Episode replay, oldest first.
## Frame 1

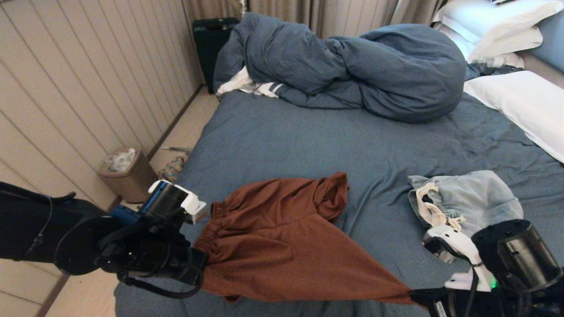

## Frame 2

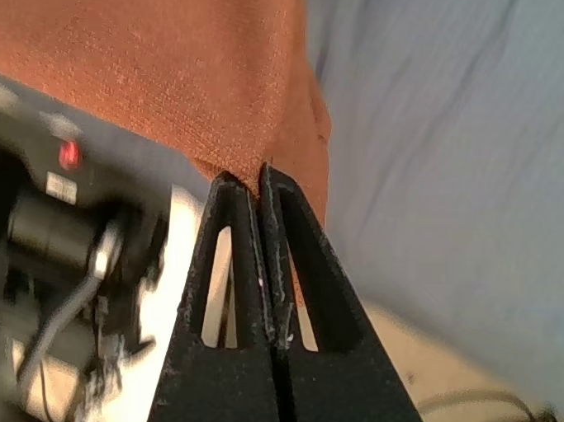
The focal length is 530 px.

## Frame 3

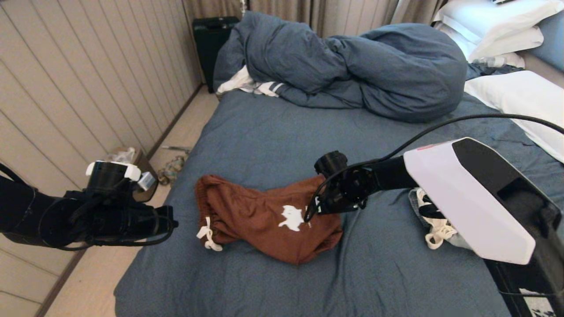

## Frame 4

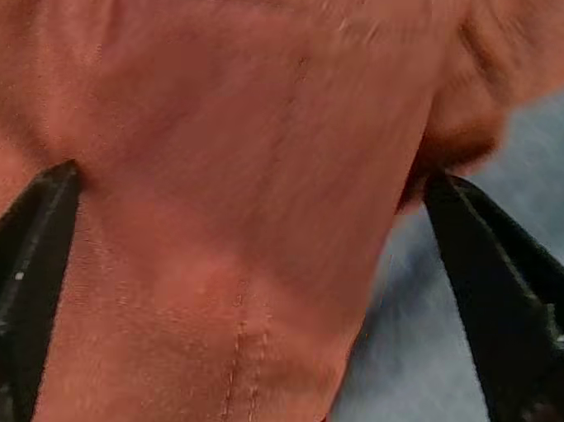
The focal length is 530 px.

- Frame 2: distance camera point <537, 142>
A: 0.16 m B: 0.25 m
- B
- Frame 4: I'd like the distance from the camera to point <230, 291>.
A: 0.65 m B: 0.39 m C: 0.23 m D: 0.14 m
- D
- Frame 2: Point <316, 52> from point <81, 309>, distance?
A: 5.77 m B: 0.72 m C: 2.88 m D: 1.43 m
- B
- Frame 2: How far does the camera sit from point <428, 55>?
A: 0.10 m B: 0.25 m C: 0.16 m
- B
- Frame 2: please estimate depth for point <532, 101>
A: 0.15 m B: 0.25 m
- B
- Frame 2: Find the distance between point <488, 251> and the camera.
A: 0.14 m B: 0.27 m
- B
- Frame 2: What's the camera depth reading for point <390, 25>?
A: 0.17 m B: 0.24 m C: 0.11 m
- B
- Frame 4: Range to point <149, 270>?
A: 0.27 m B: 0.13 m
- B
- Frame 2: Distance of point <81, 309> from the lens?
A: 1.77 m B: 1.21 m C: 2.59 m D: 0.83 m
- D
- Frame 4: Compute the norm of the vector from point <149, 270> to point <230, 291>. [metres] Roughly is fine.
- 0.02 m
